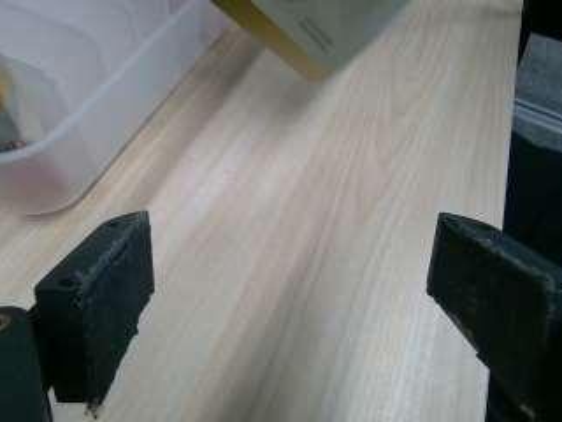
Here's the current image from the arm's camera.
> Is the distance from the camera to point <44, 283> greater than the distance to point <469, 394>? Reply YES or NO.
NO
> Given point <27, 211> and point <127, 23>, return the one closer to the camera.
point <27, 211>
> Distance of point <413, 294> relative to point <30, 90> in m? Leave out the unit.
0.176
